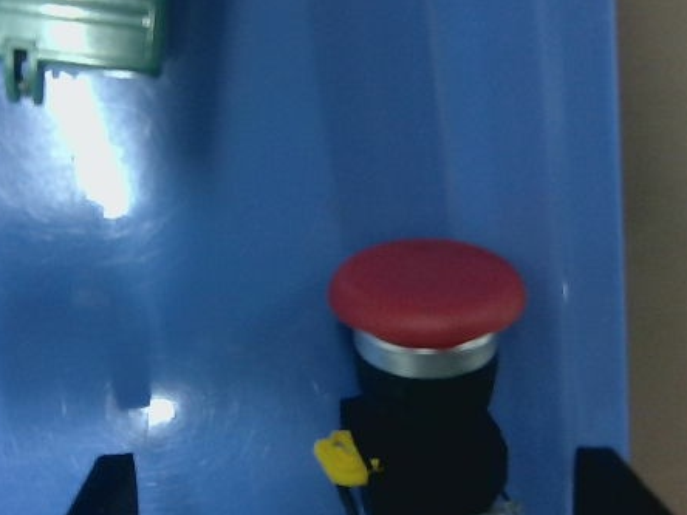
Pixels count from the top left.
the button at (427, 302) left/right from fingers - 13 millimetres to the right
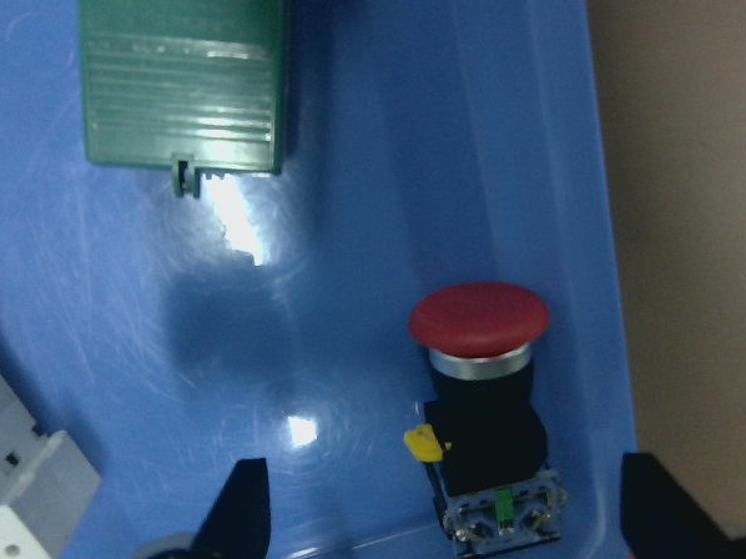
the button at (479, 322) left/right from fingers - 10 millimetres to the right
